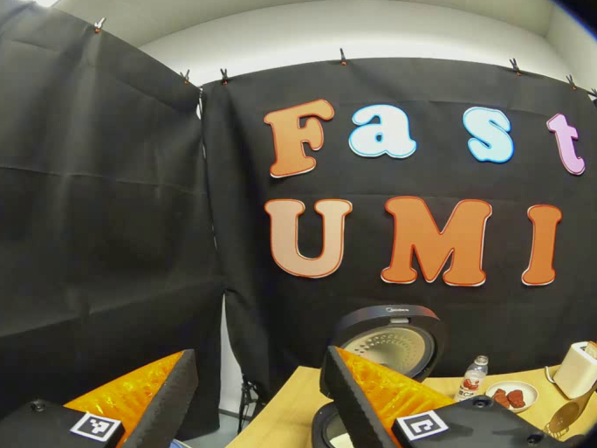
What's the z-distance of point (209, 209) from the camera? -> 1102 mm.
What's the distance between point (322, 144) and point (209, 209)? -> 541 mm.
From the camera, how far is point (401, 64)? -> 886 mm.
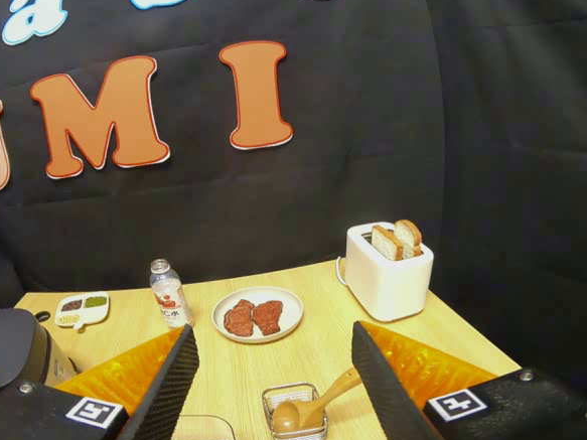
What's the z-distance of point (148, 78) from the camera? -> 647 mm.
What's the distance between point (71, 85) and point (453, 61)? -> 1044 mm.
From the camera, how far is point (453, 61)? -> 730 mm.
